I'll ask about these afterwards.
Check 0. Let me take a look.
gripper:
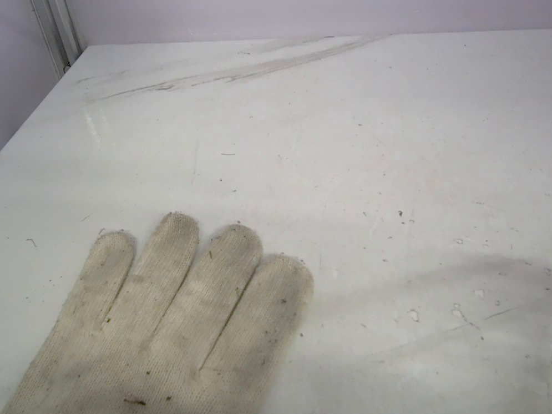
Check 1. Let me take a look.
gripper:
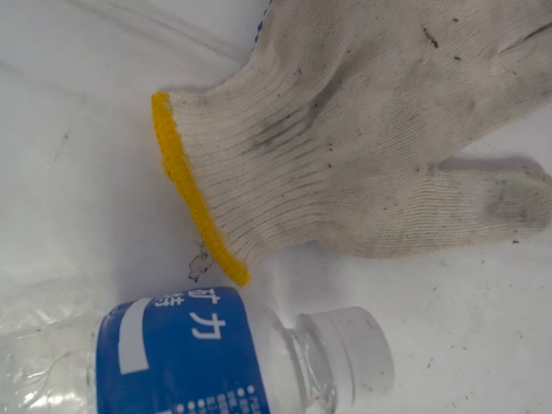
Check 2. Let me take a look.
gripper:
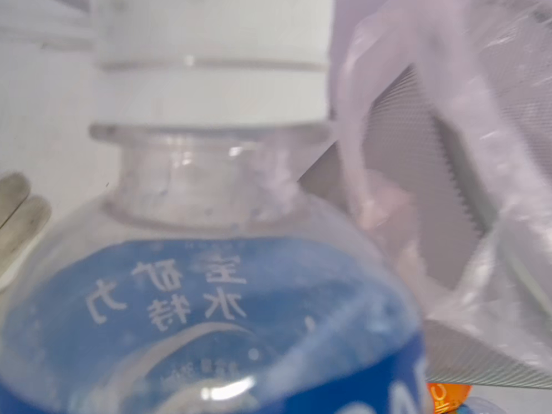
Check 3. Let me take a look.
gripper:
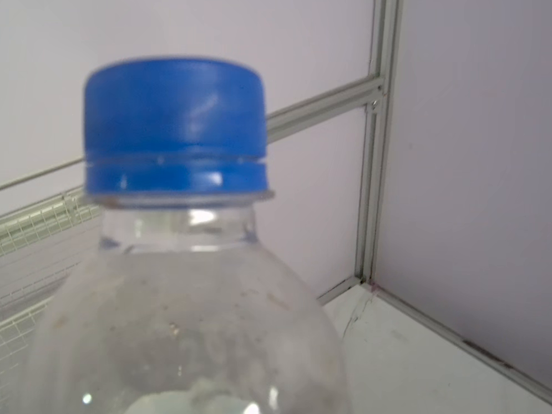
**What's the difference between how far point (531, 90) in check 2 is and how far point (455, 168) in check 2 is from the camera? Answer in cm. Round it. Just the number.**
18

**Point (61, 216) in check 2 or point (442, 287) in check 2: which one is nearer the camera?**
point (442, 287) in check 2

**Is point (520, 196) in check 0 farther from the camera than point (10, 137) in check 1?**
yes

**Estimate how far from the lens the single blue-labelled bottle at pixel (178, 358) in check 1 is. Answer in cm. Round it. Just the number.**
10

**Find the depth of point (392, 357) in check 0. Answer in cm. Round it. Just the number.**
17

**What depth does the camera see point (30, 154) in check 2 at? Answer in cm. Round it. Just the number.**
36

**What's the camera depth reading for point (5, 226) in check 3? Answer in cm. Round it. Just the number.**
36

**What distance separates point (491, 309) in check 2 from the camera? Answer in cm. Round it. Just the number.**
20

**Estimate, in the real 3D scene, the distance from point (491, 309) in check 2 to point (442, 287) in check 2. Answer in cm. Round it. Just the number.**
2

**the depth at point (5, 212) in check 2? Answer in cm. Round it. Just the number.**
32

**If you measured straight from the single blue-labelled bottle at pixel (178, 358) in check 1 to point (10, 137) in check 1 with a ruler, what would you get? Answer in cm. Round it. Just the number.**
10

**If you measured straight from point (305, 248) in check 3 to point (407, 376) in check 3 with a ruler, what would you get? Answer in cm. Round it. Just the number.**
26

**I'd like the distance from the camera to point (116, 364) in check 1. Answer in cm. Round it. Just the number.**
9

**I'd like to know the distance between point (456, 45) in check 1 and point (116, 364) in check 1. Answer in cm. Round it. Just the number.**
17

